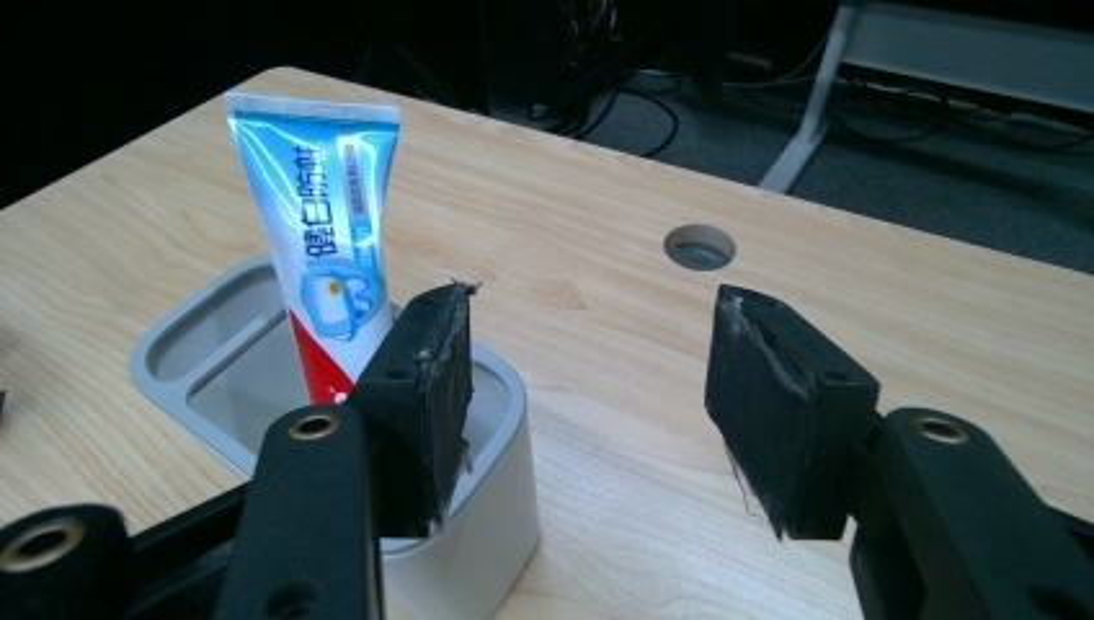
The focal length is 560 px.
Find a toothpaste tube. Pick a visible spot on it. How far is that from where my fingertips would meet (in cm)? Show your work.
Where the fingertips would meet: at (590, 342), depth ~ 11.2 cm
Toothpaste tube: at (316, 145), depth ~ 19.8 cm
Ahead = object depth - fingertip depth = 19.8 - 11.2 = 8.6 cm
Right of the fingertips ~ -9.0 cm
Down from the fingertips ~ -6.4 cm
Straight-line distance = sqrt(ahead**2 + right**2 + down**2) = sqrt(8.6**2 + (-9.0)**2 + (-6.4)**2) = 14.0 cm
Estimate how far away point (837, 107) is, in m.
1.690
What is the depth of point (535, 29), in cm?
142.3
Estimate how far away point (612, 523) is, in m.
0.269
